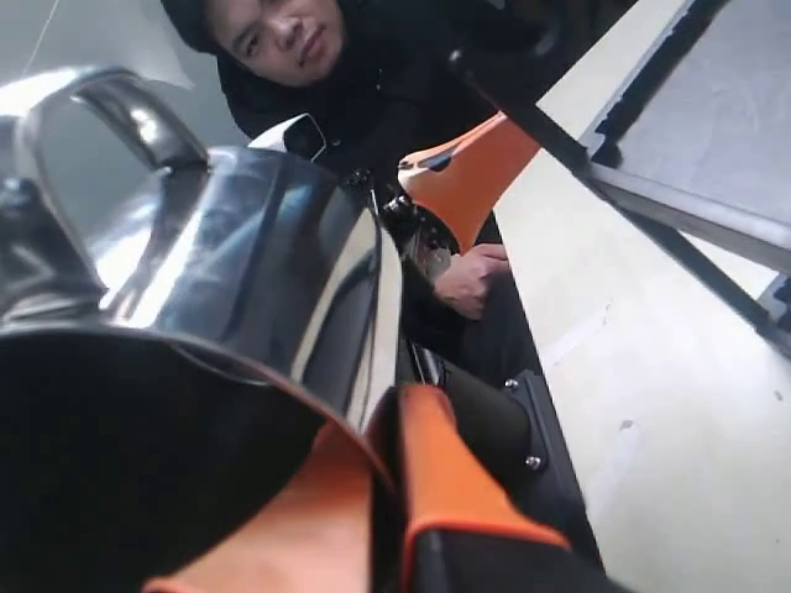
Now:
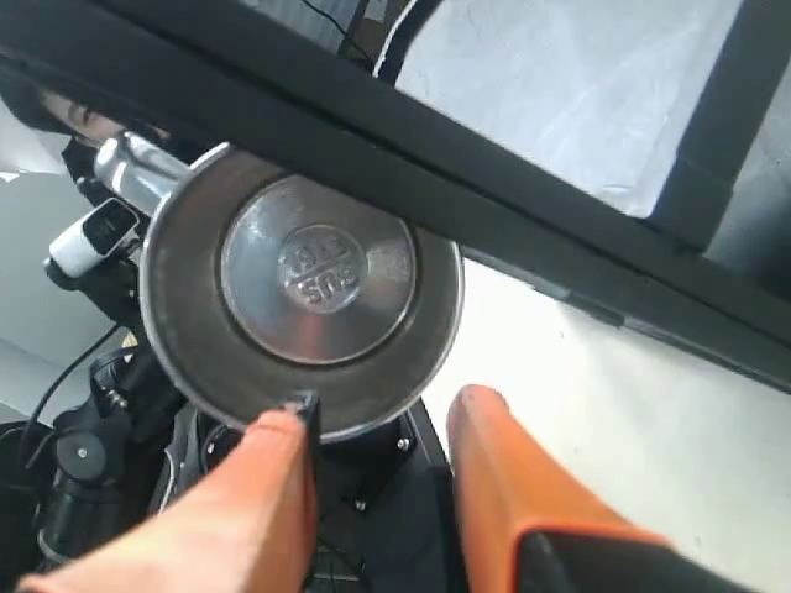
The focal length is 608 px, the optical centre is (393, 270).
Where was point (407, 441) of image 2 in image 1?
[538, 460]
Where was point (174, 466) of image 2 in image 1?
hidden
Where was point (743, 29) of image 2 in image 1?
out of view
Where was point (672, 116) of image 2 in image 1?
out of view
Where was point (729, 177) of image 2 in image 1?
out of view
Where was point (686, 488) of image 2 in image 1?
out of view
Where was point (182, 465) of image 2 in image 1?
hidden
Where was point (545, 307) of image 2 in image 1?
[756, 354]
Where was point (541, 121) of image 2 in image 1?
out of view
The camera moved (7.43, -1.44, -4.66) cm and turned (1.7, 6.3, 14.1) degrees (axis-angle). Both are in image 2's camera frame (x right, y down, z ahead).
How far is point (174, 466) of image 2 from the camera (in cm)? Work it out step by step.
In image 1: hidden, so can't triangulate
Estimated depth ≈ 47.4 cm
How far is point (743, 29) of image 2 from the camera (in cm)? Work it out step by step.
In image 1: out of view, so can't triangulate
Estimated depth ≈ 14.4 cm
